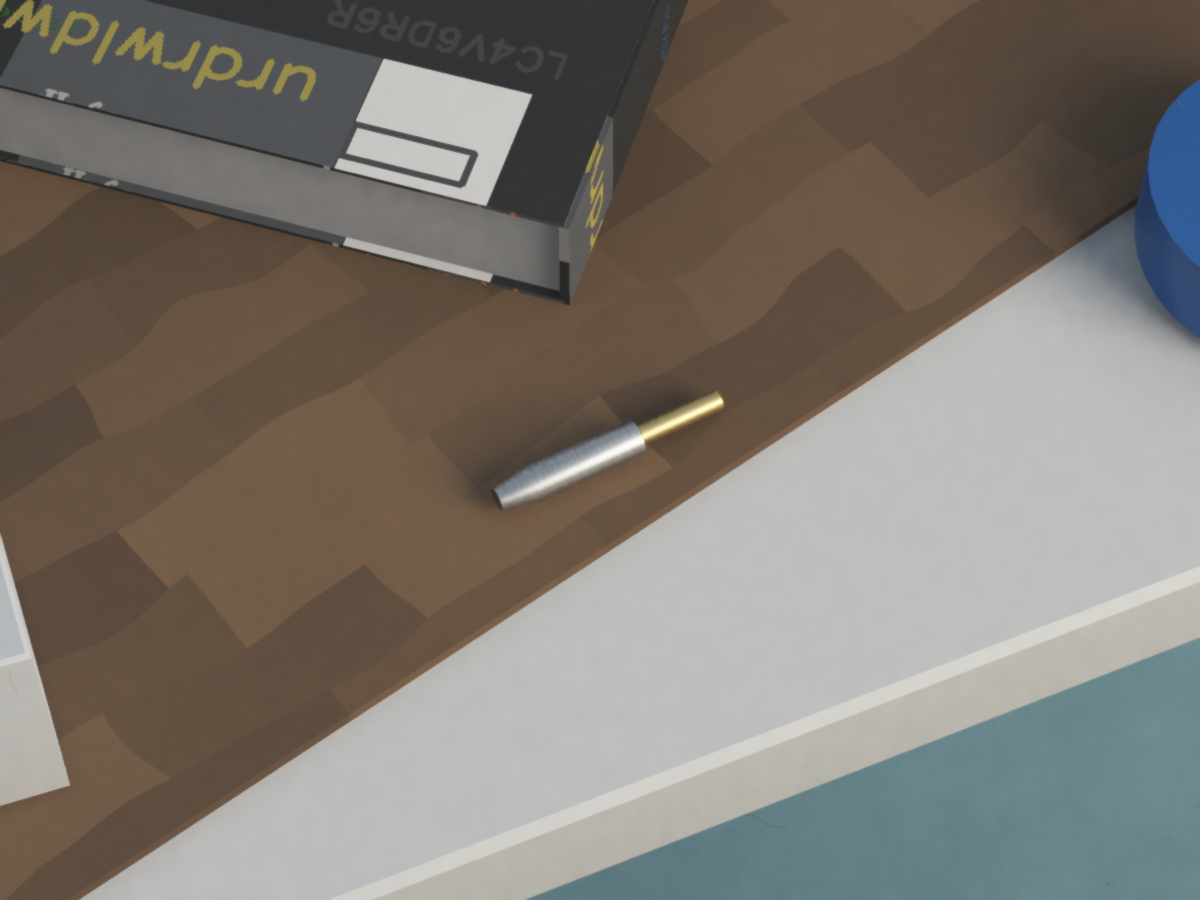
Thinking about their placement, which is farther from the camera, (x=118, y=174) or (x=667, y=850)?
(x=667, y=850)

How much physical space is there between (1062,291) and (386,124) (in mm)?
134

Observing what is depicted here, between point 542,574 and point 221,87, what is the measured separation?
0.114 metres

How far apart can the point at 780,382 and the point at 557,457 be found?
0.048 meters

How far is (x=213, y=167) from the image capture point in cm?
61.2

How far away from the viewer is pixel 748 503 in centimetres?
58.9

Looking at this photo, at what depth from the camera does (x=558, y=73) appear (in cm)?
61.0

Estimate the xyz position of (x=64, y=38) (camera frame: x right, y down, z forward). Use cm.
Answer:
(-10.3, -7.9, 61.4)

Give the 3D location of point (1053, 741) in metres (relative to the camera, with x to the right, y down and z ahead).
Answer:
(0.181, 0.116, 1.271)

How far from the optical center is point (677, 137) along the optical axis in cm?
63.3

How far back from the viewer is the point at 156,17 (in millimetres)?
617

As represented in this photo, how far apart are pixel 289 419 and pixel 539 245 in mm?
57

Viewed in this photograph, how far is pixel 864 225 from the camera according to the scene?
24.45 inches

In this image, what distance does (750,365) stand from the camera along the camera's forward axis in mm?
603

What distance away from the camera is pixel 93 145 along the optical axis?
0.619 m

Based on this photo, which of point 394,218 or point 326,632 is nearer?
point 326,632

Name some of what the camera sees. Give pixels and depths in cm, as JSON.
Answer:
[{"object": "plug", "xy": [597, 454], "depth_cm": 58.4}]

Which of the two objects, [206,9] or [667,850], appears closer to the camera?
[206,9]
